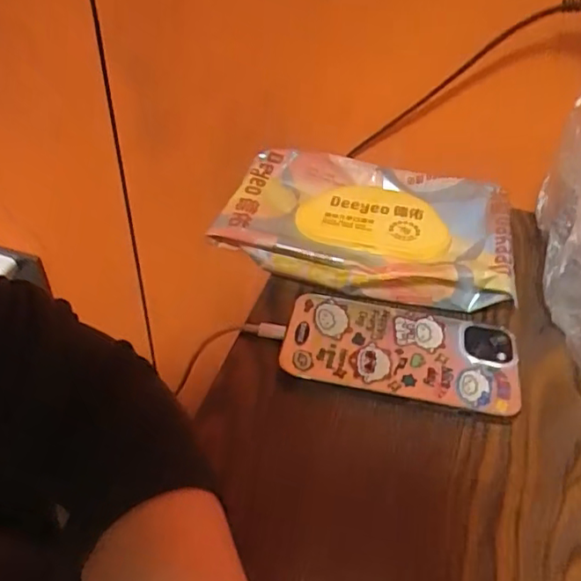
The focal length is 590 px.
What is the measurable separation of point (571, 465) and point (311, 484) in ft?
0.491

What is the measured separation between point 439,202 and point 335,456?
22.7 centimetres

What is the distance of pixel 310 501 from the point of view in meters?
0.314

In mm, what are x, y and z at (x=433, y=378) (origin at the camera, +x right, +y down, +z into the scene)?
(88, 54, 361)

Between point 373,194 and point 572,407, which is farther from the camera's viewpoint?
point 373,194

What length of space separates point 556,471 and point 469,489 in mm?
55

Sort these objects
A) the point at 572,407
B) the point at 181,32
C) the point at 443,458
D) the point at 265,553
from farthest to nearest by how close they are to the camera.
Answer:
the point at 181,32 > the point at 572,407 > the point at 443,458 > the point at 265,553

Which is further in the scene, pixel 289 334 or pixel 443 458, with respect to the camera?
pixel 289 334

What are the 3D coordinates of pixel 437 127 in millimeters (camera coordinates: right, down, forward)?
(119, -133, 477)

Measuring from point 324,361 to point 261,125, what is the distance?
0.267 m

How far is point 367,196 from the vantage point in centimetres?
45.0

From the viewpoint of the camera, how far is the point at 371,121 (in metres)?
0.471

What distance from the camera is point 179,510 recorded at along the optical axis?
0.775ft

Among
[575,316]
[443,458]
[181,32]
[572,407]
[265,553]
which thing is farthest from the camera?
[181,32]

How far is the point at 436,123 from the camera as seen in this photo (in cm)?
47.4

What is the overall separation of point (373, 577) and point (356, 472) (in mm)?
56

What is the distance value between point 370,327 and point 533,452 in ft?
0.402

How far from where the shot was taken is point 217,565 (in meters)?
0.225

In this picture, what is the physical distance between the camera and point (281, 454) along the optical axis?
331mm

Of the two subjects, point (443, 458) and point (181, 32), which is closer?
point (443, 458)

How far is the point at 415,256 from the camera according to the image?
41.1 centimetres

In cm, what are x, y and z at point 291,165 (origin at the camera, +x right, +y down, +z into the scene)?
(0.1, -10.1, 47.1)

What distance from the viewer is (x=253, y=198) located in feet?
1.467
